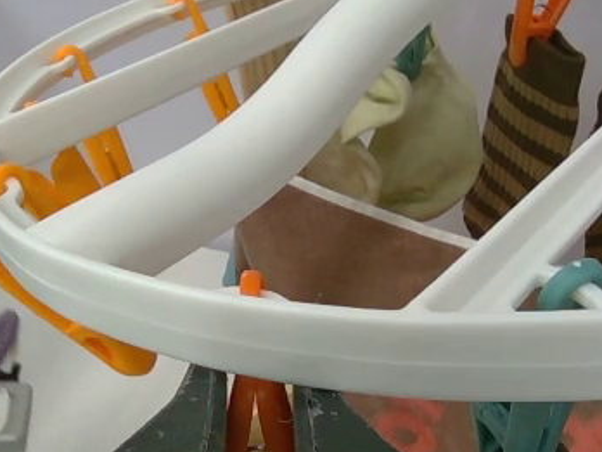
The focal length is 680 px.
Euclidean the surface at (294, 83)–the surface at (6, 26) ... 73.3 cm
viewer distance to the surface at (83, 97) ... 20.5 cm
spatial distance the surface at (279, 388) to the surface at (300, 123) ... 7.0 cm
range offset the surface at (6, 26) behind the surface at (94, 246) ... 65.3 cm
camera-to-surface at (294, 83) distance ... 16.8 cm
